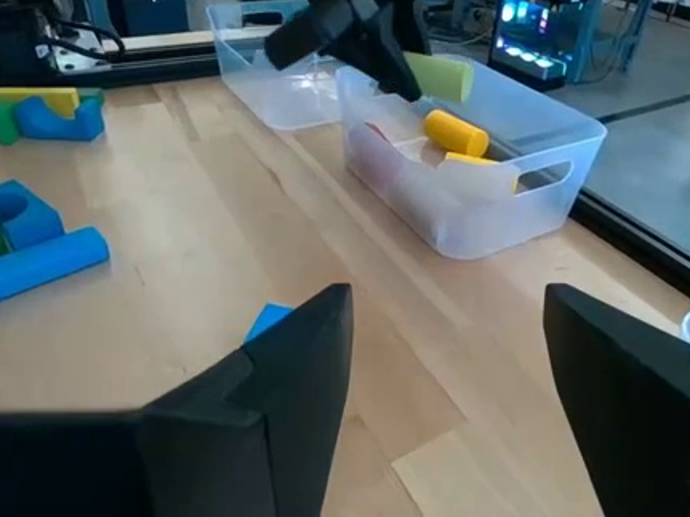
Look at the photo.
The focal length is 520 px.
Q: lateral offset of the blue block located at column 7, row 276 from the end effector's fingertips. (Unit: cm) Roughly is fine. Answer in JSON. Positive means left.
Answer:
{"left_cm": 24}
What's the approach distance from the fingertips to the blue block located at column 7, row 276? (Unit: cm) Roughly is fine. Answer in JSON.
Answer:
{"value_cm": 18}
